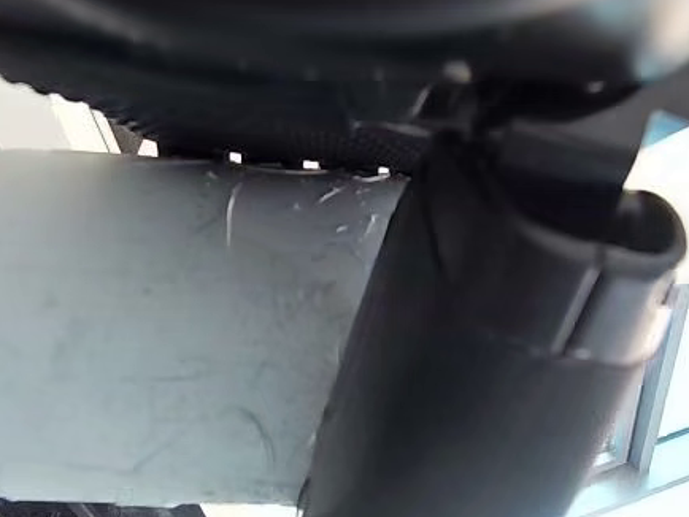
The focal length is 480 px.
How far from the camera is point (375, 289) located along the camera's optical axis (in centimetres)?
6.6

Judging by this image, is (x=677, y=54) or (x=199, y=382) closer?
(x=677, y=54)

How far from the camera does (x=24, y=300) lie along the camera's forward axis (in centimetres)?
8.0

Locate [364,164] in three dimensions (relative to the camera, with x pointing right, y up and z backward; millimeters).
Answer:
(3, 16, -84)

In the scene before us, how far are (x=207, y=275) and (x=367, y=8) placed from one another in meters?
0.05

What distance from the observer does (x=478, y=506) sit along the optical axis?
6.0 cm

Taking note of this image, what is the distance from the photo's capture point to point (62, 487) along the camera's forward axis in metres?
0.08

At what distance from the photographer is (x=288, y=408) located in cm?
7.9

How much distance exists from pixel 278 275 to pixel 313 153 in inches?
0.82

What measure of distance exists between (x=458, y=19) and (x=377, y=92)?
0.46 inches

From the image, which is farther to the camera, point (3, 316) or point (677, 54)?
point (3, 316)

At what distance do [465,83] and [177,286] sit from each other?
0.180ft

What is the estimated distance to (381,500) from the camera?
6.4 cm

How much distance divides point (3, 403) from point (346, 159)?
0.226ft

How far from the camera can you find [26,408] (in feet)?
0.26

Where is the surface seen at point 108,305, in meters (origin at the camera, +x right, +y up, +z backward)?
(-0.038, -0.008, -0.080)

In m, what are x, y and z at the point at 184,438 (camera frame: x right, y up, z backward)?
(-0.026, -0.030, -0.079)

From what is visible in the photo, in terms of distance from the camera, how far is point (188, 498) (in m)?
0.08

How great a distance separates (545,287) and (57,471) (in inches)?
3.24

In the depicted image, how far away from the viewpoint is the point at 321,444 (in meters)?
0.07

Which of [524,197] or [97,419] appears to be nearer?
[524,197]
